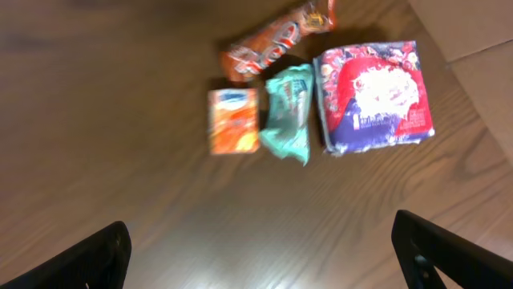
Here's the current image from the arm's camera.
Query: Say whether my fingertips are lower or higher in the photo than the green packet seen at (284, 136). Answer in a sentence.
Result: In the photo, the fingertips appear lower than the green packet seen at (284, 136).
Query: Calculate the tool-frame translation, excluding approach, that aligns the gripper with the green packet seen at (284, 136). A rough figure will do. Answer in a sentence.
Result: It's 32 millimetres to the right and 44 millimetres down.
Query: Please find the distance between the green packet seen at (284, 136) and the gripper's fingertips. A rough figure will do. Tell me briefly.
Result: roughly 207 millimetres
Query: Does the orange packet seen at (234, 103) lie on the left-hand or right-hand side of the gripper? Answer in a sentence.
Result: Pretty sure it's left.
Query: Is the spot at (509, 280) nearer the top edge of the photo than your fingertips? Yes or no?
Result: No.
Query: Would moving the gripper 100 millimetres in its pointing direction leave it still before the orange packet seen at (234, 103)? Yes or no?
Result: yes
